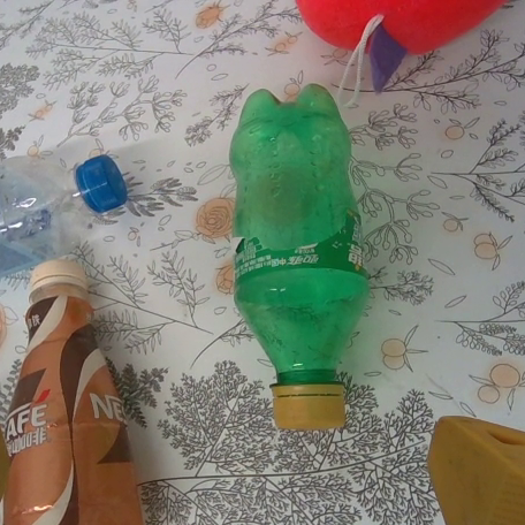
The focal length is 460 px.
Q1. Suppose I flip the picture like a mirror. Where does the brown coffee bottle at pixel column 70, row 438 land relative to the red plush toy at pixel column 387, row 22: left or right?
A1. Right

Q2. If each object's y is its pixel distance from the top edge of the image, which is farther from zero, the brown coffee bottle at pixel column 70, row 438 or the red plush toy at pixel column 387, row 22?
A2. The brown coffee bottle

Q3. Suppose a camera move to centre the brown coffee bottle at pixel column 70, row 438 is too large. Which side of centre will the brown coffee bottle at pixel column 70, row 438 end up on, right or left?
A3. Right

